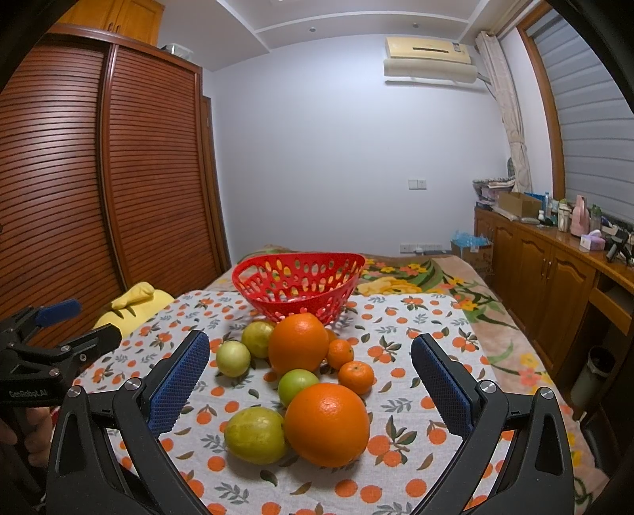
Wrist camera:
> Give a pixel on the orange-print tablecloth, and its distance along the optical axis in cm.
(404, 317), 41.7cm
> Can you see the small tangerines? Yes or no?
Yes
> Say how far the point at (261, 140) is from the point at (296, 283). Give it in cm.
Around 208.5cm
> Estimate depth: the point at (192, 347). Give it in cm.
Around 9.1cm
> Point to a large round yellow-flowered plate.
Not in this picture
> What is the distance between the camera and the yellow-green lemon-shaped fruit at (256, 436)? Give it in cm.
Around 17.1cm
